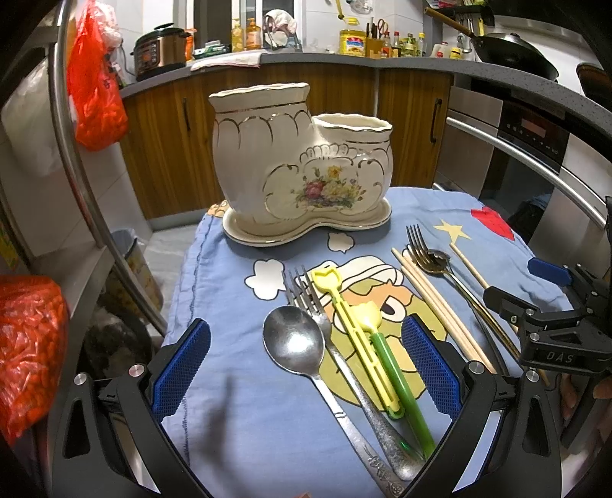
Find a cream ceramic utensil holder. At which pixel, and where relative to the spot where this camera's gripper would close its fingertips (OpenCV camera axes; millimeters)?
(302, 169), offset (-3, -101, 49)

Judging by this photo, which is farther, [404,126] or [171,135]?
[171,135]

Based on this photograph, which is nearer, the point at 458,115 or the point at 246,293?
the point at 246,293

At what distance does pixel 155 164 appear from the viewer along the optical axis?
0.875 meters

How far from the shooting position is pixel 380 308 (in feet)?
0.598

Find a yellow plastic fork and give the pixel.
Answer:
[356,337]

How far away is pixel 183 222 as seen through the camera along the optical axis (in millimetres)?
1131

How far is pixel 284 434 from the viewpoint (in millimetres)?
110

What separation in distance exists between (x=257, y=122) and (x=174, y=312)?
0.552 ft

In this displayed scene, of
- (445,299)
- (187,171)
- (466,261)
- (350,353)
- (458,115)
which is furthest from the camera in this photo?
(187,171)

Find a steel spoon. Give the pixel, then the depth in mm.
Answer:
(298, 345), 152 mm

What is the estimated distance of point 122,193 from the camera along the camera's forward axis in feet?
2.662

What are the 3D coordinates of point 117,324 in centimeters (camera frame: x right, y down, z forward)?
(-52.2, 19.6, 47.3)

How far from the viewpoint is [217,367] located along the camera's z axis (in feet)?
0.465

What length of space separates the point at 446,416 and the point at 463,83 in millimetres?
787

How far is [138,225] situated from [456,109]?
1.387 m

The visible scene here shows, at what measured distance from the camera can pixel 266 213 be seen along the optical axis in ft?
0.652

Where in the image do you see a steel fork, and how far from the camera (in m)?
(323, 324), 0.172 m

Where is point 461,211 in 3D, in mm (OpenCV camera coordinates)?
(233, -63, 296)

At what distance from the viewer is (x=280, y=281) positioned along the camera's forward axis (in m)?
0.205

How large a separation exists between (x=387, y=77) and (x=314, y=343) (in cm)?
103.6

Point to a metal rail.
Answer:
[80, 165]
